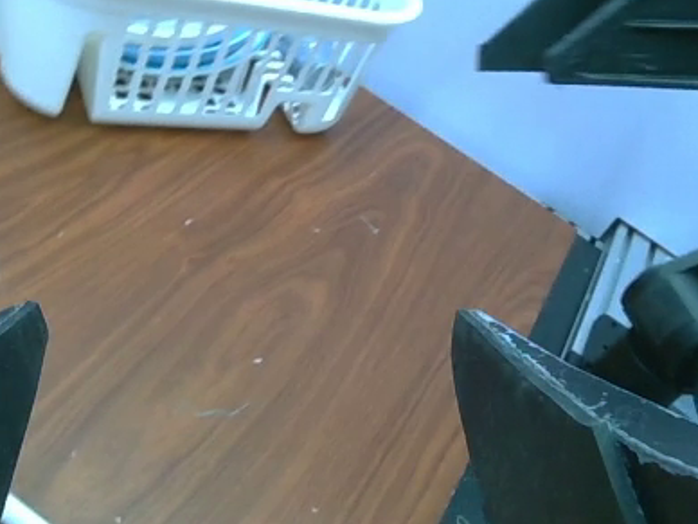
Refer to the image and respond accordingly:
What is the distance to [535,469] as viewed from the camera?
105 mm

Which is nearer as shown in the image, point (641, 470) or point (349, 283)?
point (641, 470)

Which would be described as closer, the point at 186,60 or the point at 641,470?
the point at 641,470

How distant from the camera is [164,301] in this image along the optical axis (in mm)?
507

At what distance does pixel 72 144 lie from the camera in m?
0.58

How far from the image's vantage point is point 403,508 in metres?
0.48

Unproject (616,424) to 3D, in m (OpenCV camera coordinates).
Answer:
(0.032, 0.020, 0.090)

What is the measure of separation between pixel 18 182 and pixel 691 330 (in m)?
0.51

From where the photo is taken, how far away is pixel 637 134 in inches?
31.66

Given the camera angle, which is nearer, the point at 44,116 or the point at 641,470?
the point at 641,470

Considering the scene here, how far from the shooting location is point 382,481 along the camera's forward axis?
48.5 cm

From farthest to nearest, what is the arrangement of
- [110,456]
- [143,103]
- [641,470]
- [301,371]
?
[143,103] → [301,371] → [110,456] → [641,470]

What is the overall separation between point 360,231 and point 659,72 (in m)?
0.39

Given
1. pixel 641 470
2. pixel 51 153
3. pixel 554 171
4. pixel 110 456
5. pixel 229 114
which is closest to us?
pixel 641 470

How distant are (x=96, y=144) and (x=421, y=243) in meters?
0.32

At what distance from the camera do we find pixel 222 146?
660 millimetres

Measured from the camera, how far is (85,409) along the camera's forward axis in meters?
0.43

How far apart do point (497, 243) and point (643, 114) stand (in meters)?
0.23

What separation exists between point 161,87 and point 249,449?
31.7cm

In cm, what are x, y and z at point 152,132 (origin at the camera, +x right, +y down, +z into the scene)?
(-18.3, -12.0, 63.2)

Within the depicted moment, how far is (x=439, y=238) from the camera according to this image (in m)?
0.70

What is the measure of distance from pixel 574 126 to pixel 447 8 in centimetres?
20.5

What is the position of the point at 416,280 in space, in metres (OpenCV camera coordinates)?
(0.059, 0.015, 0.645)
